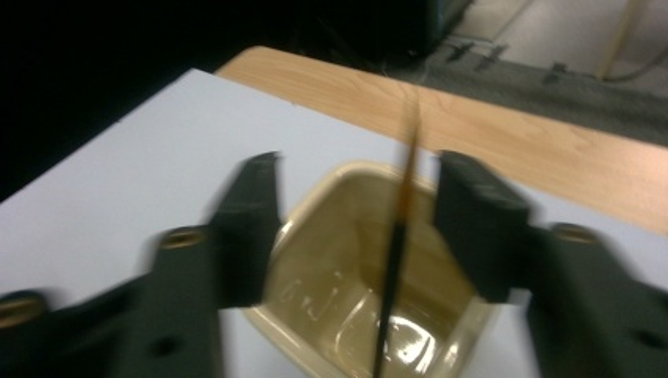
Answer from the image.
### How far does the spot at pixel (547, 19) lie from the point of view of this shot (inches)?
Depth: 63.8 inches.

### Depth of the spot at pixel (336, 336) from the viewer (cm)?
Close to 20.9 centimetres.

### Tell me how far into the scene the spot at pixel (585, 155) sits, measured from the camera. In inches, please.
Somewhere near 11.2 inches.

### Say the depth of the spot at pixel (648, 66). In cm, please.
It's 128.7 centimetres away.

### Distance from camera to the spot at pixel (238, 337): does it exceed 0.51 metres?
No

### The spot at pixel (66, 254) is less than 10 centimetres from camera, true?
No

